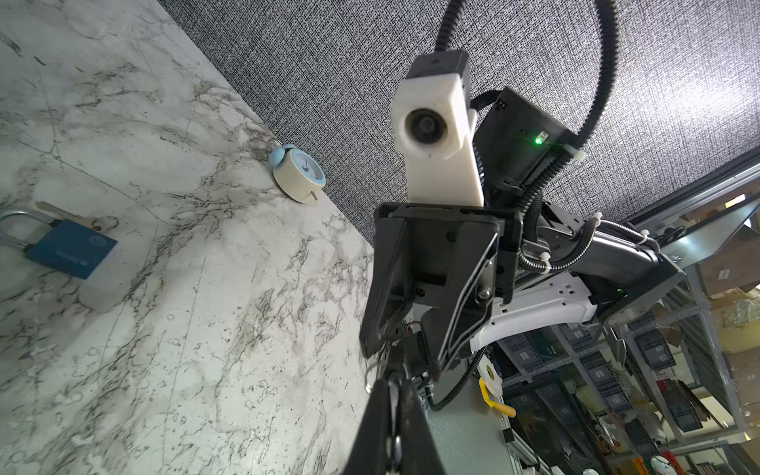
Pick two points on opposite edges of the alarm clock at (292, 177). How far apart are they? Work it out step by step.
Real size ≈ 8.0 cm
Opposite edges: (283, 191), (308, 154)
Size in pixels = √((308 - 283)² + (191 - 154)²) = 45 px
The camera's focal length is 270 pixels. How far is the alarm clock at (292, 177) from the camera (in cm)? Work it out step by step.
Distance = focal length · real size / size in pixels = 270 · 8.0 / 45 = 48.0 cm
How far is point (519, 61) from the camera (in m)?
0.525
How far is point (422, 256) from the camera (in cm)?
18.4
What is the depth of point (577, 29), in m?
0.496
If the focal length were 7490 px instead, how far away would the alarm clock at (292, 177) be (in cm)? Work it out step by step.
Distance = focal length · real size / size in pixels = 7490 · 8.0 / 45 = 1331.6 cm
